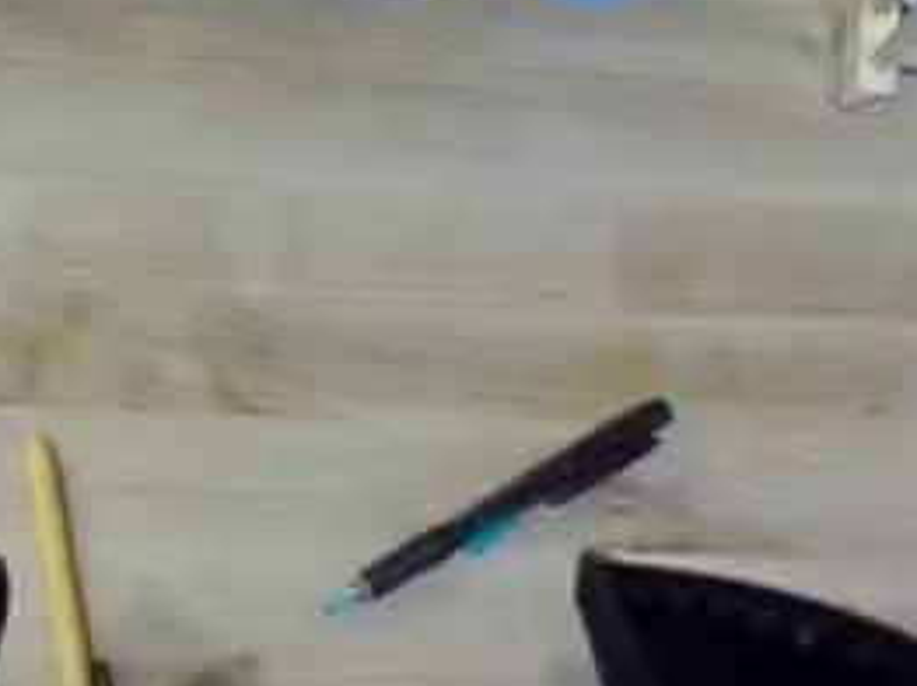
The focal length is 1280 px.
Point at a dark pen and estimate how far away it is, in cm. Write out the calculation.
Location: (596, 456)
Edges: (331, 615), (673, 410)
Apparent span = √((673 − 331)² + (615 − 410)²) = 399 px
Actual span ≈ 14.2 cm
Distance = focal length × actual span / apparent span = 1280 × 14.2 / 399 = 45.6 cm
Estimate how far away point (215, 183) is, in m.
0.484
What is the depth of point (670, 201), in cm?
48.7
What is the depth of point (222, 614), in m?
0.442
